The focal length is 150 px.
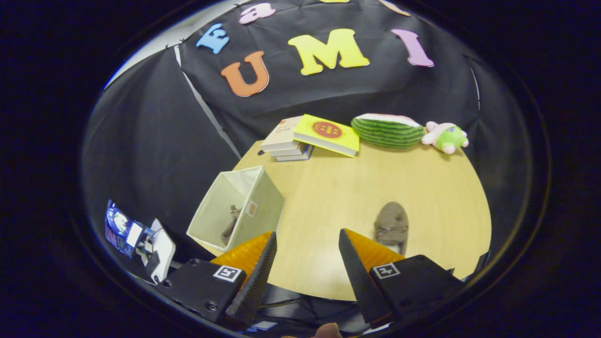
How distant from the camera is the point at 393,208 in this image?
32.4 centimetres

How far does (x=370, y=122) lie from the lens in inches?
20.35

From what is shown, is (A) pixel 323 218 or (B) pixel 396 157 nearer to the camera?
(A) pixel 323 218

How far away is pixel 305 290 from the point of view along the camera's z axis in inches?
10.68

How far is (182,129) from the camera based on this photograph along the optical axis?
76.9cm

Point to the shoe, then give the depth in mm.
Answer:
[392, 226], 281 mm

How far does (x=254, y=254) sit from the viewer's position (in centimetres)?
10.0

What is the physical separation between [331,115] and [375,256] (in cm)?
84.8

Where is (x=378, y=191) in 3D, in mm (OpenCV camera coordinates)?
(221, 57, 434)

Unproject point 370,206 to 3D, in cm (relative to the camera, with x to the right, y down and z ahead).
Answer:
(18.3, 10.2, 40.5)

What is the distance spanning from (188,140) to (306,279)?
1.140 metres

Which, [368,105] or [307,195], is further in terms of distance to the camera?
[368,105]

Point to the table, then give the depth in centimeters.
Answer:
[329, 188], 51.0 centimeters

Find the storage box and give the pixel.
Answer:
(237, 209)

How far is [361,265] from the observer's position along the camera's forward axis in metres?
0.082

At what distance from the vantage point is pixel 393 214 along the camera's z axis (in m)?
0.307

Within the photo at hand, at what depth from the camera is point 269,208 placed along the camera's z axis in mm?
423

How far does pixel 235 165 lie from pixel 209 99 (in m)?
0.663

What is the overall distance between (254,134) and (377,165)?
2.878ft
